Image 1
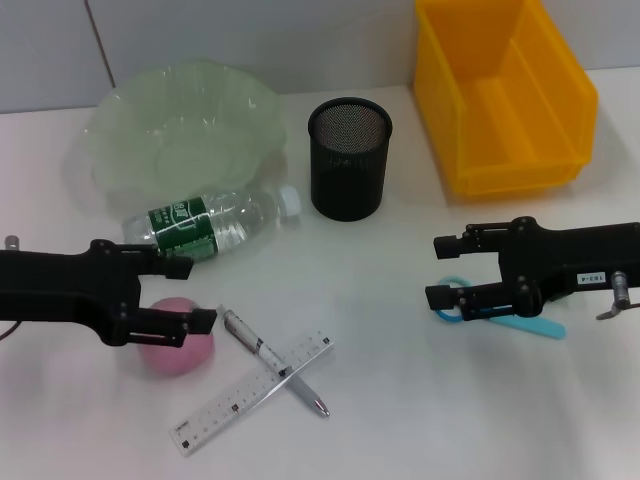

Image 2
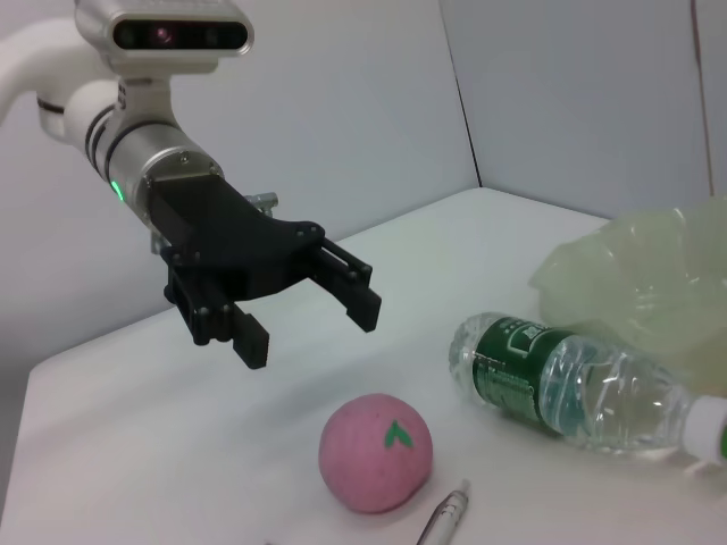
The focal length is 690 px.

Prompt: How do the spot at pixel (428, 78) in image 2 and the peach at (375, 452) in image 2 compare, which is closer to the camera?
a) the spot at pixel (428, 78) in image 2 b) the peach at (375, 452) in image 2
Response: b) the peach at (375, 452) in image 2

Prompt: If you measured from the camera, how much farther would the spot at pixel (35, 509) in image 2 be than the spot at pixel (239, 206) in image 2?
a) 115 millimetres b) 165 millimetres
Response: a) 115 millimetres

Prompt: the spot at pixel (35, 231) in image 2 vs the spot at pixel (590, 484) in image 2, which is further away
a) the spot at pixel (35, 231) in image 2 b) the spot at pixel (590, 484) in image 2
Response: a) the spot at pixel (35, 231) in image 2

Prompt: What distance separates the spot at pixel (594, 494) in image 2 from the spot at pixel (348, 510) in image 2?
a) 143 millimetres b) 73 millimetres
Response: a) 143 millimetres

